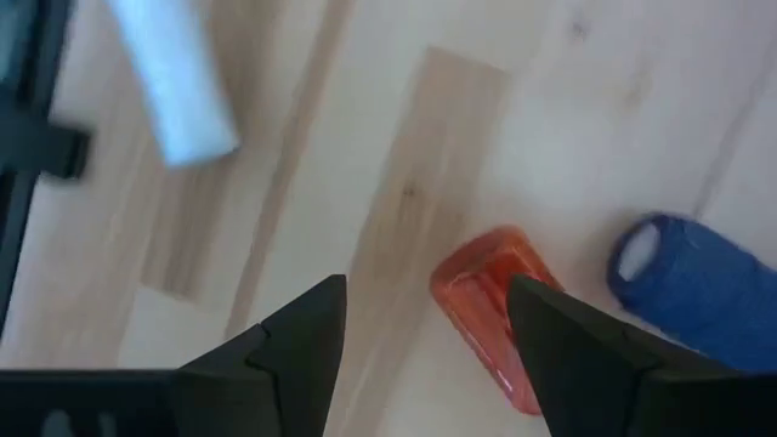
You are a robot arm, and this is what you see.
* **gripper lateral delta to the red-capped vial at (492, 308):** 1 inch right.
* **remaining TCP advance to the red-capped vial at (492, 308):** 1 inch.
* **the navy roll at (691, 285) L/R of the jaws:** Right.
